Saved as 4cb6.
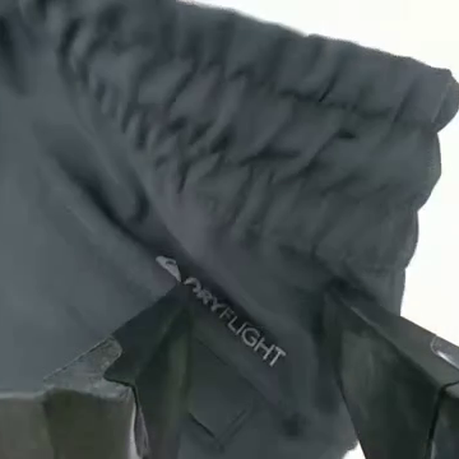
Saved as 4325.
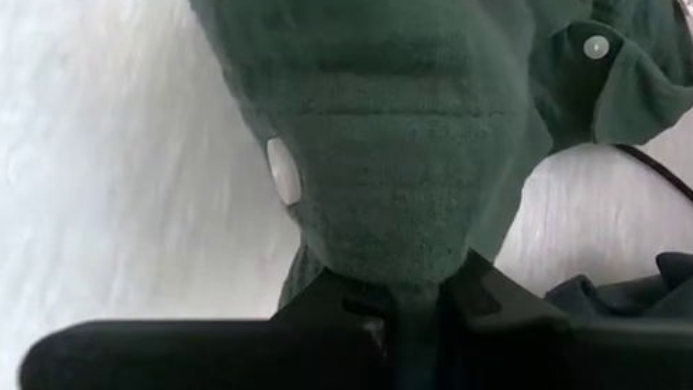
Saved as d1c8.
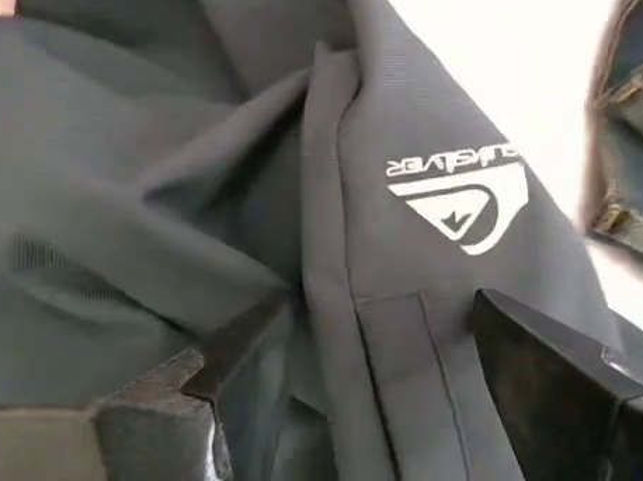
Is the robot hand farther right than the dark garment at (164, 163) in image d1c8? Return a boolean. true
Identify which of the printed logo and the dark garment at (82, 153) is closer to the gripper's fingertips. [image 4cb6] the printed logo
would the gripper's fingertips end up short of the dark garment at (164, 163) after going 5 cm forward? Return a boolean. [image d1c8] false
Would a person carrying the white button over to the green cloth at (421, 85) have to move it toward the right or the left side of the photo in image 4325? right
